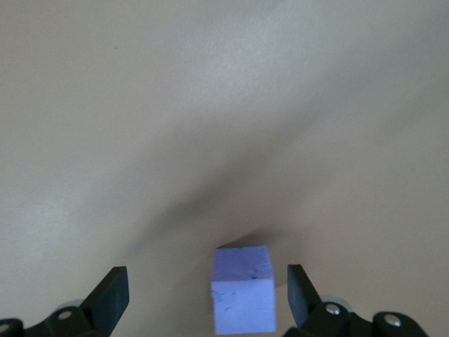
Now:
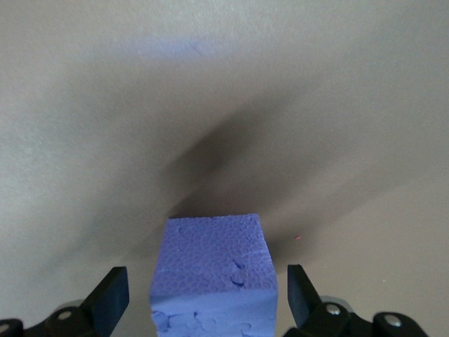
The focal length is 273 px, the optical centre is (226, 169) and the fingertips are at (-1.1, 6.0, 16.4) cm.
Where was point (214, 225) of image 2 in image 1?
[241, 251]
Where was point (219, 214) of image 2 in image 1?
[243, 246]
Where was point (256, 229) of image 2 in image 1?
[265, 253]
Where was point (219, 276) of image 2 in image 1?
[244, 274]
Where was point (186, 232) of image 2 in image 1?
[226, 255]
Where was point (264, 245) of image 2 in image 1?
[269, 260]
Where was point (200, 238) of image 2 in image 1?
[234, 258]
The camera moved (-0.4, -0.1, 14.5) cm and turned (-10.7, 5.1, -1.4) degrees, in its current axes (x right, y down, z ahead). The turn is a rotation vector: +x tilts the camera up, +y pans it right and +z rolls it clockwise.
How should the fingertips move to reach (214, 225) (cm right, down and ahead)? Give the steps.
Same point in image 1: (241, 251)
Lens distortion: small
Without the rotation = (241, 251) rotated by (10.7, -5.1, 1.4) degrees = (215, 198)
Disparity in y = 198 - 225 = -27 px
Pixels from centre = 198 - 169 = 29 px
Depth = (focal length * move down - pixels from centre * move ahead) / disparity = (273 * (-0.1) - 29 * 14.5) / (-27) = (-27.3 - 420.5) / (-27) = -447.8 / (-27) = 16.6 cm
Right of the camera = (x - centre x) * depth / focal length = (214 - 226) * 16.6 / 273 = -0.7 cm
Down from the camera = (y - centre y) * depth / focal length = (225 - 169) * 16.6 / 273 = 3.4 cm
From the fingertips = (right, down, depth) - fingertips = (-0.7, 3.4, 16.6) - (-1.1, 6.0, 16.4) = (0.4, -2.6, 0.2) cm
Would closing now pinch that exact spot? no
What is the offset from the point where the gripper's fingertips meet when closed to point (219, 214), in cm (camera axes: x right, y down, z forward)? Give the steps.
Same point in image 1: (243, 246)
Lens distortion: small
Without the rotation = (243, 246) rotated by (10.7, -5.1, 1.4) degrees = (217, 193)
Disparity in y = 193 - 214 = -21 px
Pixels from centre = 193 - 169 = 24 px
Depth = (focal length * move down - pixels from centre * move ahead) / disparity = (273 * (-0.1) - 24 * 14.5) / (-21) = (-27.3 - 348) / (-21) = -375.3 / (-21) = 17.9 cm
Right of the camera = (x - centre x) * depth / focal length = (219 - 226) * 17.9 / 273 = -0.5 cm
Down from the camera = (y - centre y) * depth / focal length = (214 - 169) * 17.9 / 273 = 3.0 cm
From the fingertips = (right, down, depth) - fingertips = (-0.5, 3.0, 17.9) - (-1.1, 6.0, 16.4) = (0.6, -3.0, 1.5) cm
Would closing now pinch that exact spot? no
